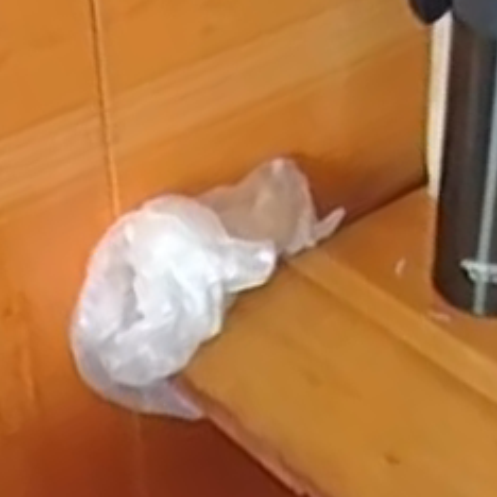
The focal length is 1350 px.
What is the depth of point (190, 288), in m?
0.68
